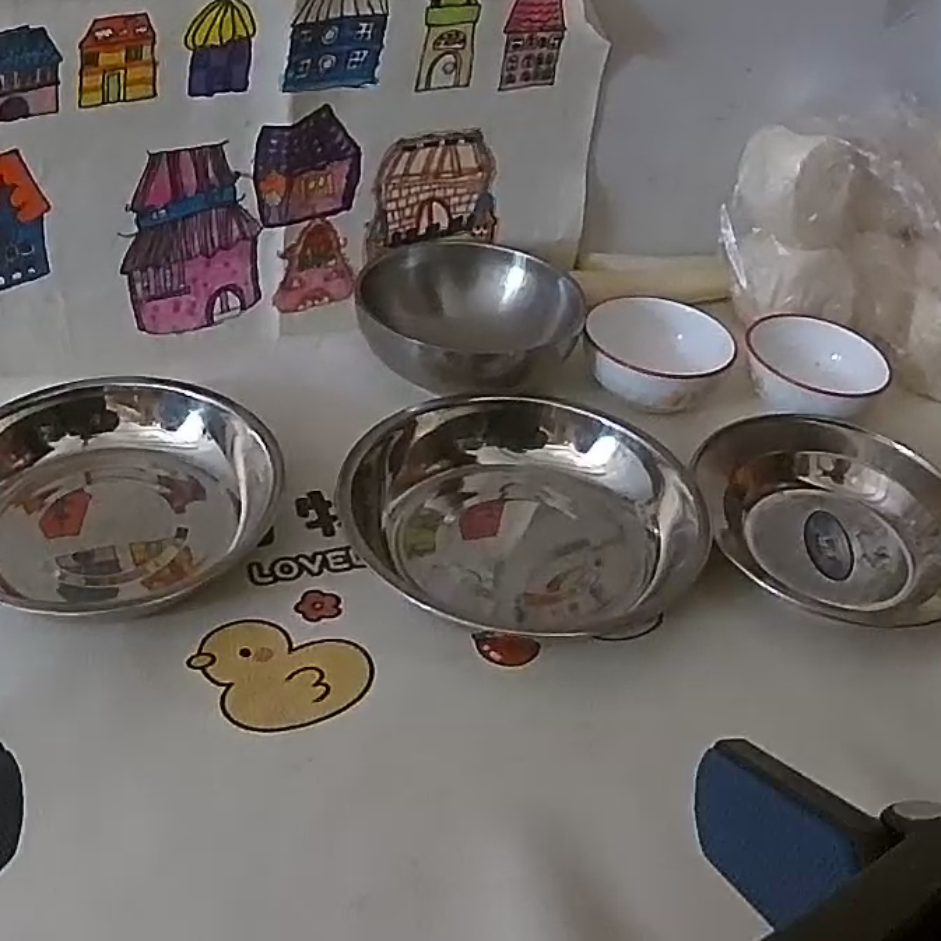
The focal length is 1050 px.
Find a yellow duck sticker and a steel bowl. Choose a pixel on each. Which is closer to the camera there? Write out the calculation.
Yellow duck sticker: at (280, 685), depth ≈ 40.6 cm
Steel bowl: at (94, 497), depth ≈ 48.2 cm
Compare the depths: 40.6 < 48.2
Answer: yellow duck sticker
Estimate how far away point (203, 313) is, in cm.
59.3
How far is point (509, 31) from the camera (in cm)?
53.8
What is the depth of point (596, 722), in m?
0.395
